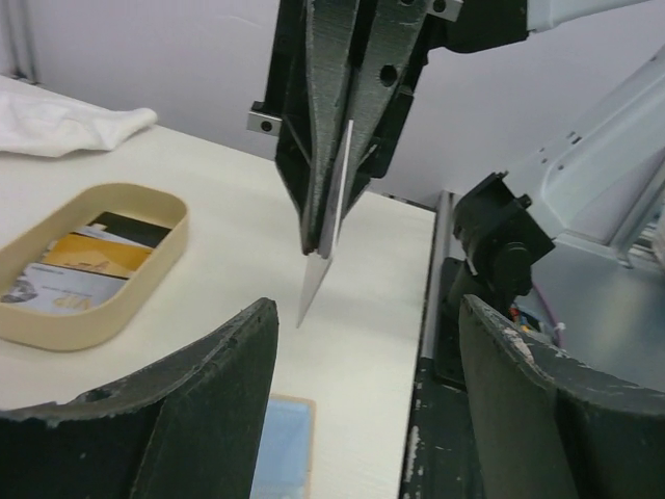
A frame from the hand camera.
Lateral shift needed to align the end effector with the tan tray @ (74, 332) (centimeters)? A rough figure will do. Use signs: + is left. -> 21
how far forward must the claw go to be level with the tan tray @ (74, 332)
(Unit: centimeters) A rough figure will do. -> 8
